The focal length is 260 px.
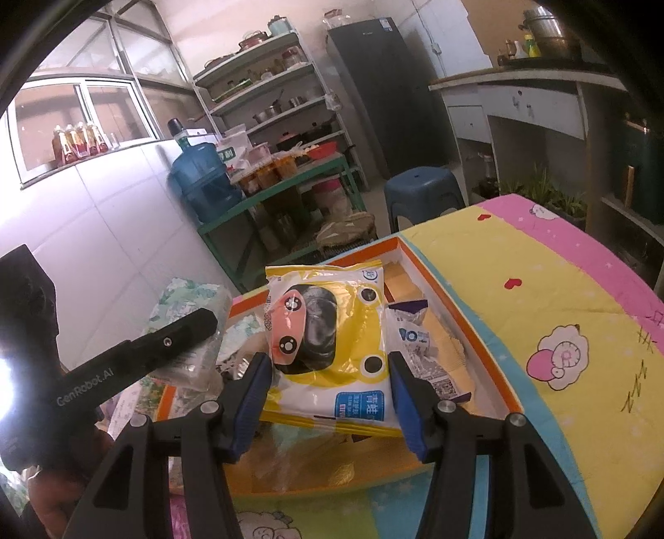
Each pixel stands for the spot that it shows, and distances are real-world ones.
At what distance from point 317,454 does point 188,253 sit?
1134 mm

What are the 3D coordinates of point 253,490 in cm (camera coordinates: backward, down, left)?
(-14.4, 15.4, 5.7)

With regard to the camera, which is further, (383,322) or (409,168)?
(409,168)

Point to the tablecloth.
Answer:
[561,291]

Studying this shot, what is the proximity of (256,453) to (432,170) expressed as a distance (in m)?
1.117

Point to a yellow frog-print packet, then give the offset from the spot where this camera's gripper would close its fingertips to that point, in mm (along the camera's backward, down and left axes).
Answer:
(328, 341), offset (8, -12, 1)

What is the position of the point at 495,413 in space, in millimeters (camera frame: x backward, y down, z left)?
(-123, 79, -106)

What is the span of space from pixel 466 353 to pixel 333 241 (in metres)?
0.826

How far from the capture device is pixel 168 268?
0.884m

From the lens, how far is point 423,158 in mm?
1879

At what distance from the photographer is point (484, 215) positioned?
300mm

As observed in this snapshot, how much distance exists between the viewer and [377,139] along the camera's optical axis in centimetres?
177.5

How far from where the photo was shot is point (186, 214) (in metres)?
1.108

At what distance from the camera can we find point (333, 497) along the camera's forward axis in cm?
12.7

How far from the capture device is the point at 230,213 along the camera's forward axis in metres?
1.154

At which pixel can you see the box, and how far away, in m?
(462, 333), 0.166 m

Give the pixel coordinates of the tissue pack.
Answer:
(183, 298)

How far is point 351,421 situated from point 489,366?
0.316ft

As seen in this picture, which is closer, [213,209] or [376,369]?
[376,369]

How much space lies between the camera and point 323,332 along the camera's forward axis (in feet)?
0.406

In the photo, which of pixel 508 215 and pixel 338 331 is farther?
pixel 508 215
